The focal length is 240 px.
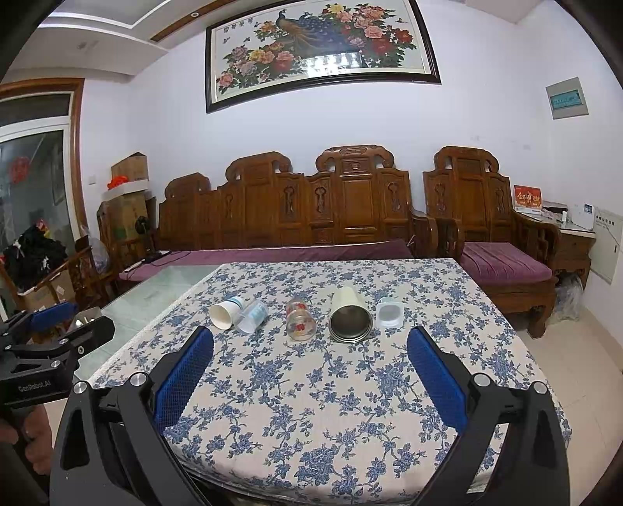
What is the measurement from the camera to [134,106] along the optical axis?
166.8 centimetres

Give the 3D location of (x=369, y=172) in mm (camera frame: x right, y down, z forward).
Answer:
(389, -595, 1471)

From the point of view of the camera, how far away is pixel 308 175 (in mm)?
1600

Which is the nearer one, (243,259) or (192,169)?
(243,259)

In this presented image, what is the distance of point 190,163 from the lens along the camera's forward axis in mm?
1764

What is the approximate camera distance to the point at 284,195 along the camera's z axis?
5.339 feet

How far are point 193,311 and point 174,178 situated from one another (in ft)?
5.627

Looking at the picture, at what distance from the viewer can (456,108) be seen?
120.2 centimetres

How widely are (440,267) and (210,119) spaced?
1944mm

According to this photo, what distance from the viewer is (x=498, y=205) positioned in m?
1.256

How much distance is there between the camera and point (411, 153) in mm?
1396

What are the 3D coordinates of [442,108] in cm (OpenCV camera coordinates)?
(92.3, -107.6, 123.4)

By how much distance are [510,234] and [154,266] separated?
257.1 centimetres

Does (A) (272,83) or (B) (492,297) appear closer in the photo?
(B) (492,297)

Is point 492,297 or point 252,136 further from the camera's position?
point 252,136

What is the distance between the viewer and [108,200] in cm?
156.3

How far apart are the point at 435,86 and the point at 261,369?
6.276 ft
